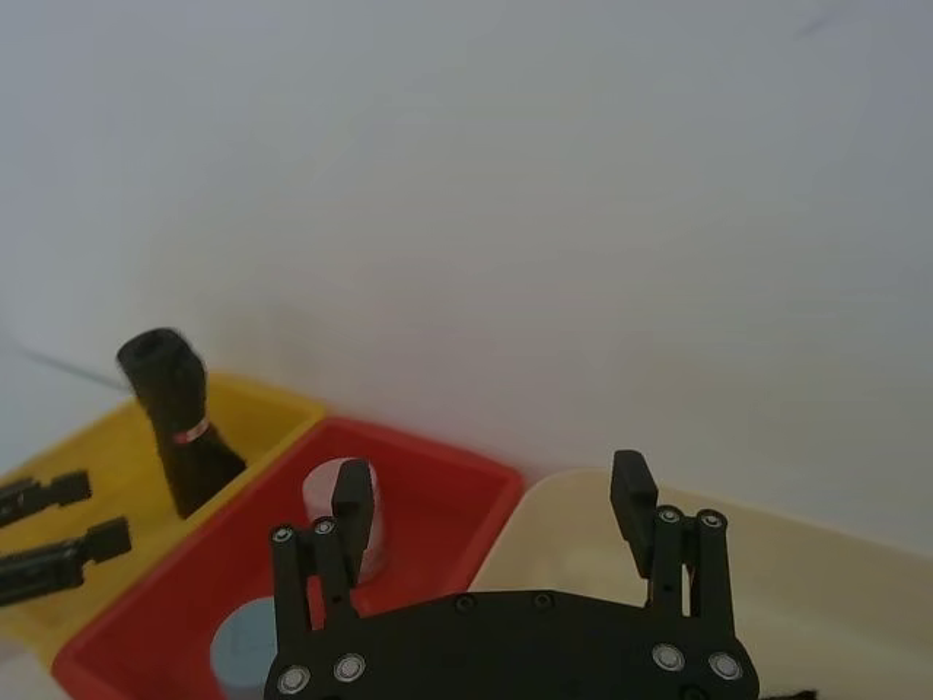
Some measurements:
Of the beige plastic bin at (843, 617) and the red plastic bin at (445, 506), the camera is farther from the red plastic bin.
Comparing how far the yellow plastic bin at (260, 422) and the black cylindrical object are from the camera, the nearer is the black cylindrical object.
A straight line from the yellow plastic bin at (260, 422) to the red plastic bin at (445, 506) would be 19.1 cm long.
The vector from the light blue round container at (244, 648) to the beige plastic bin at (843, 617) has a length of 35.7 cm.
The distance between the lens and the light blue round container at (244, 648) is 28.5 cm.
